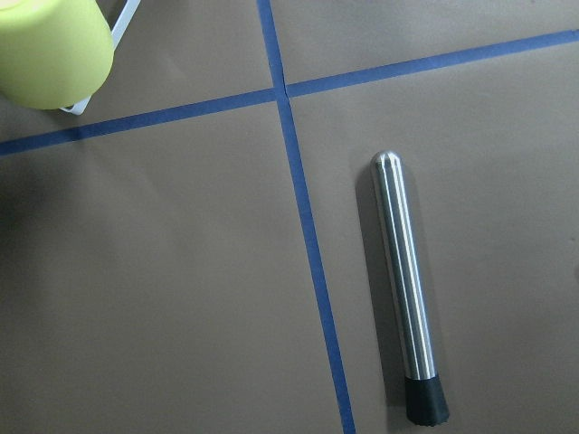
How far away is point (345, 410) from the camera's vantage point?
33.6 centimetres

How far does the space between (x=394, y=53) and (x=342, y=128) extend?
70mm

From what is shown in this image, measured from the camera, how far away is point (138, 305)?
0.326 metres

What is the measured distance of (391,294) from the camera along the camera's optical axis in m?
0.332

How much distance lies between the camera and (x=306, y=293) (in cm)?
33.0

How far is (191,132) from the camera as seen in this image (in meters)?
0.320

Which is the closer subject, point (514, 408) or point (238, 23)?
point (238, 23)

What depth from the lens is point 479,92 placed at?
1.067 feet

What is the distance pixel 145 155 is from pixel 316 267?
0.156 m

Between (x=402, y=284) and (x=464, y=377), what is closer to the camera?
(x=402, y=284)

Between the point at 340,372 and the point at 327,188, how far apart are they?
14.6 centimetres

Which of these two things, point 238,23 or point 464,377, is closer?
point 238,23

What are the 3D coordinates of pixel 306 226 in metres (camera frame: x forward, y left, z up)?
(0.327, -0.013, -0.005)

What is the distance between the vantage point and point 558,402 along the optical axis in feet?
1.122

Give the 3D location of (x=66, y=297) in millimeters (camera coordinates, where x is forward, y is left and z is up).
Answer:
(324, 172, -60)

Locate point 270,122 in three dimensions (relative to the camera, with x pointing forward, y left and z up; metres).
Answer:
(0.322, 0.015, 0.074)

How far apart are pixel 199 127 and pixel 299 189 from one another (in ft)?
0.295

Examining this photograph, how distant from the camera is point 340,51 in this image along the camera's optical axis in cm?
32.0

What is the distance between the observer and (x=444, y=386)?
0.338 metres

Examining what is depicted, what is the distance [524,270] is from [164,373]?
29.6 centimetres

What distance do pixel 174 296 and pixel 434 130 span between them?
0.239 m
